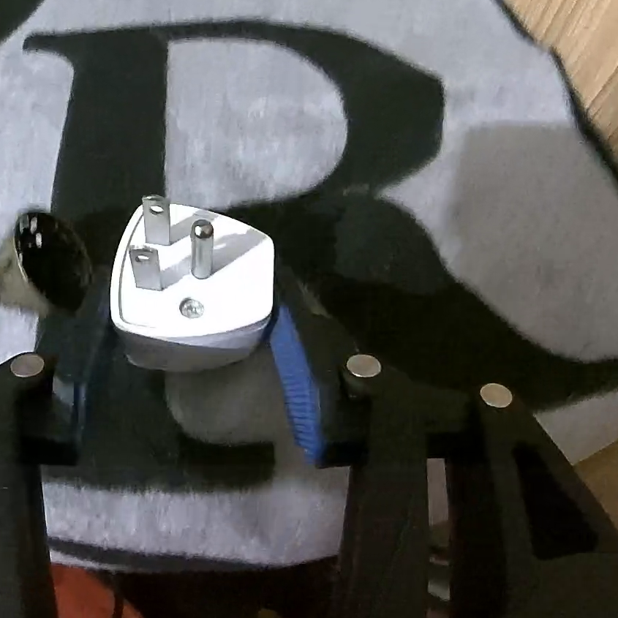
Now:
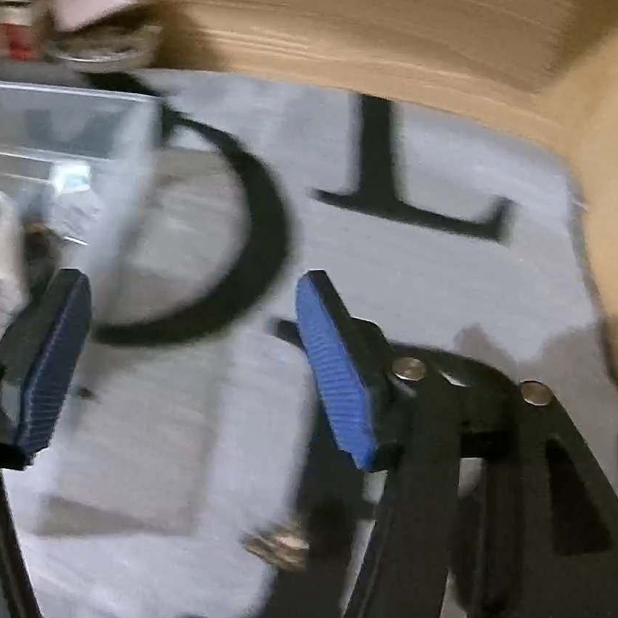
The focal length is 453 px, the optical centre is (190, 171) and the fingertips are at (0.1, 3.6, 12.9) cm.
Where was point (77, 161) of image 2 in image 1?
out of view
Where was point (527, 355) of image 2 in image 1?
[386, 21]
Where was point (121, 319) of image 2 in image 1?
out of view
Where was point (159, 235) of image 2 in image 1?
out of view
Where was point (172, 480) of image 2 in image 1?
out of view
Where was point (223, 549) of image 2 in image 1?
out of view
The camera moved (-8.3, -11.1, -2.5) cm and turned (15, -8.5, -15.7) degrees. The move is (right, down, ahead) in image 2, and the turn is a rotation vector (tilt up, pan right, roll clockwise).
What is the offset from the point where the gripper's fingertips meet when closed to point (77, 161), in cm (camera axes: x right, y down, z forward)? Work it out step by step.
Same point in image 1: out of view, so can't triangulate
Depth by eye ≈ 32.6 cm
Right of the camera ≈ -8.3 cm
Down from the camera ≈ -0.7 cm
Offset = (right, down, depth) − fingertips = (-8.3, -0.7, 32.6) − (0.1, 3.6, 12.9) = (-8.4, -4.3, 19.7) cm
Is that point where the fingertips would close? no
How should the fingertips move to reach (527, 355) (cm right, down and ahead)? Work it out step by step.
Same point in image 1: (386, 21)
Lens distortion: too large to triangulate
Depth by eye ≈ 21.4 cm
Right of the camera ≈ 21.8 cm
Down from the camera ≈ 11.9 cm
Offset = (right, down, depth) − fingertips = (21.8, 11.9, 21.4) − (0.1, 3.6, 12.9) = (21.7, 8.3, 8.5) cm
Is that point where the fingertips would close? no
